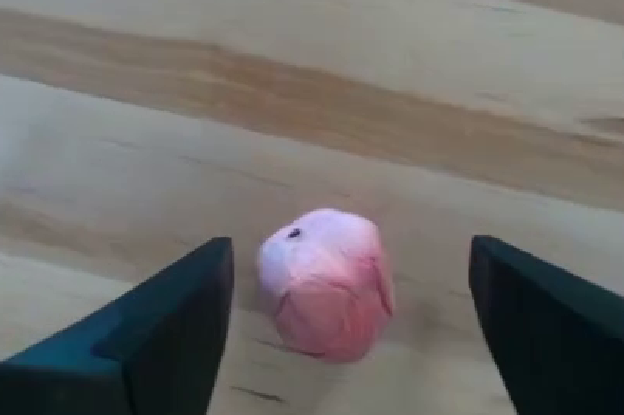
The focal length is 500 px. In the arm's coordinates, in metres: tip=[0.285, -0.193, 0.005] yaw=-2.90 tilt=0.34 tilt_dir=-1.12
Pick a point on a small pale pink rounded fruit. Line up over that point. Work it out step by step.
Small pale pink rounded fruit: pixel (325, 284)
Spot straight below the gripper: (358, 257)
Error right in the image ≈ -0.007 m
Error up in the image ≈ -0.003 m
Image right, in the arm's axes = (cos(yaw), sin(yaw)) = (cos(-2.90), sin(-2.90)) = (-0.971, -0.239)
Image up, in the arm's axes = (-sin(yaw), cos(yaw)) = (0.239, -0.971)
Move = error right × image right + error up × image up = -0.007 × (-0.971, -0.239) + (-0.003) × (0.239, -0.971) = (0.006, 0.005) m
New position = tip + move = (0.285, -0.193) + (0.006, 0.005) = (0.291, -0.188) m
Distance to move = √(0.006² + 0.005²) = 0.008 m
Lined up already (within 0.02 m)? 0.008 < 0.02, so yes
